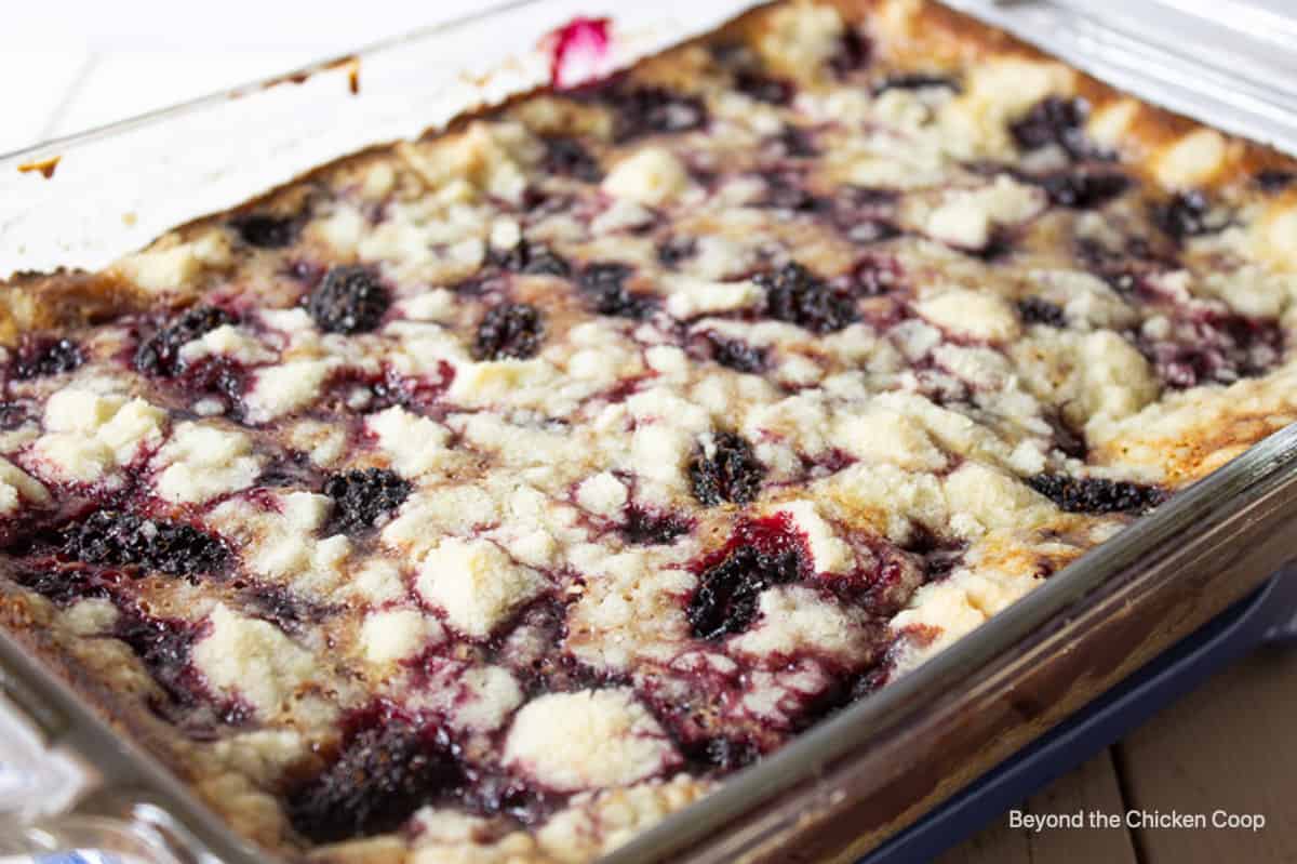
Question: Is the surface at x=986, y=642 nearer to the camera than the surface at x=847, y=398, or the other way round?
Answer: The surface at x=986, y=642.

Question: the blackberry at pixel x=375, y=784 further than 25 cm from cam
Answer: Yes.

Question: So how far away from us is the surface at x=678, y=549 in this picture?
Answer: 40.3 cm.

